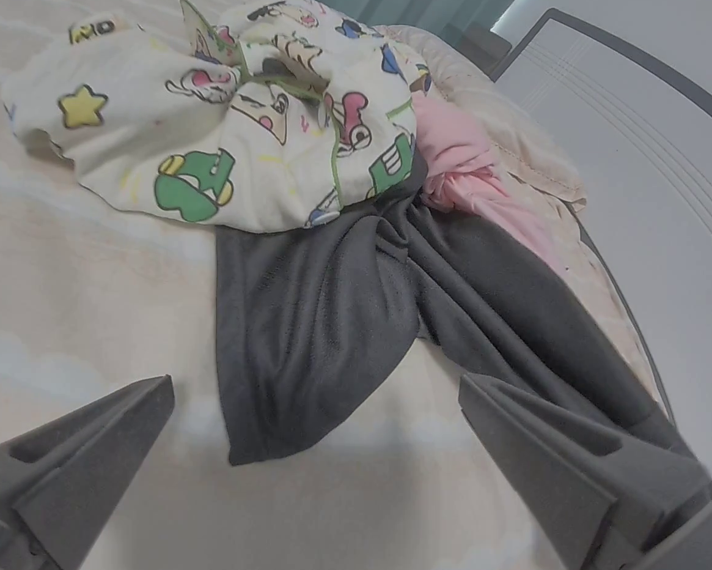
Q: If you measured straight from the spot at pixel (365, 515) to the spot at pixel (43, 342) with a ruler, what would you get?
A: A straight line from the spot at pixel (365, 515) to the spot at pixel (43, 342) would be 14.4 centimetres long.
Q: If you measured straight from the spot at pixel (242, 448) to the spot at pixel (467, 48) with a ruler, what would you get?
A: A straight line from the spot at pixel (242, 448) to the spot at pixel (467, 48) would be 148.5 centimetres long.
Q: If you measured straight from the spot at pixel (140, 284) to the spot at pixel (379, 71) with a ruler, what would you get?
A: A straight line from the spot at pixel (140, 284) to the spot at pixel (379, 71) would be 16.7 centimetres long.
